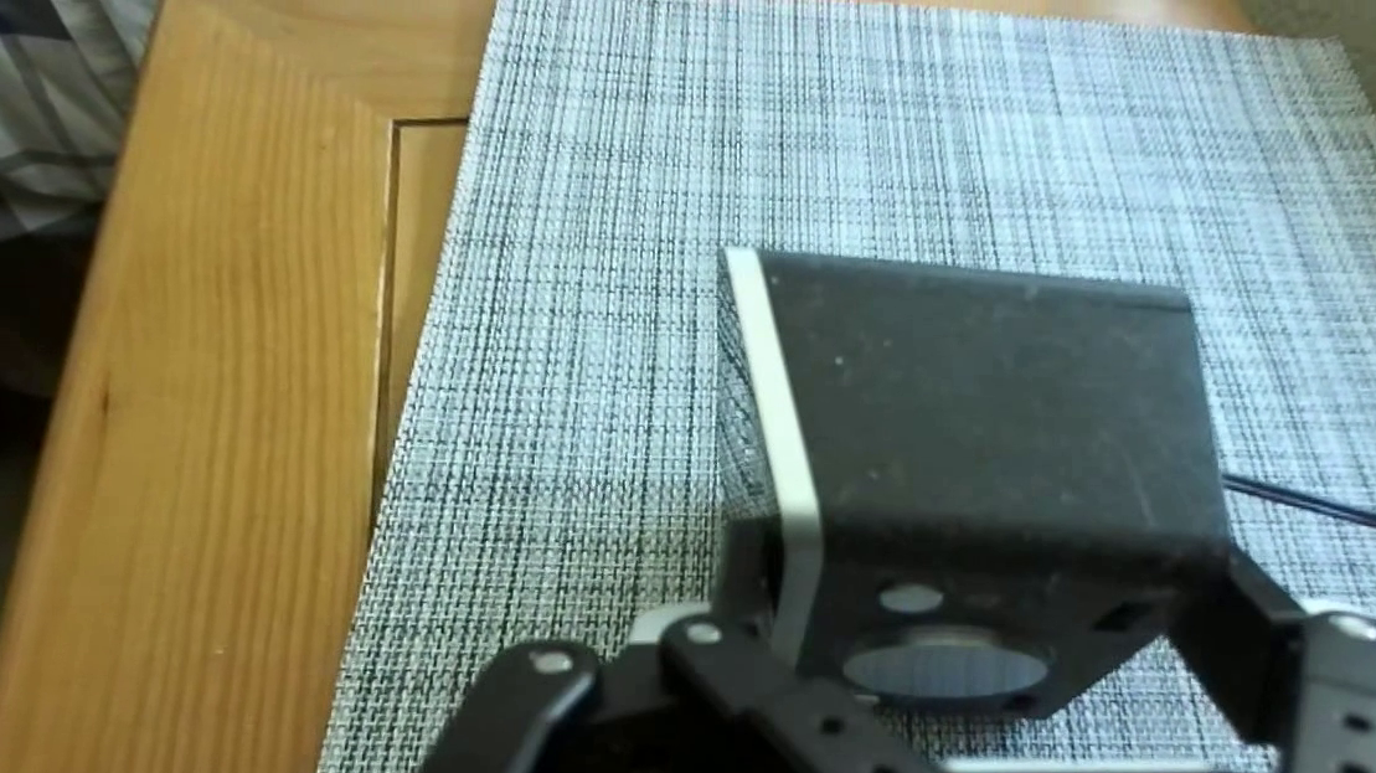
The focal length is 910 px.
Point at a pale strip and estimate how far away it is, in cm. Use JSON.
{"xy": [781, 411], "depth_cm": 14.1}
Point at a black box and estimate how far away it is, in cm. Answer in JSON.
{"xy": [993, 433], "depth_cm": 14.4}
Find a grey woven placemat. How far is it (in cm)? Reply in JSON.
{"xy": [583, 310], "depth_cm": 26.6}
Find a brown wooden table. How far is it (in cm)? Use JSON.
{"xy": [248, 433], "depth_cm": 23.5}
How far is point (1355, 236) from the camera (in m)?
0.317
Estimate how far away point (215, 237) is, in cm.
26.3
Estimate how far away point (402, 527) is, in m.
0.227
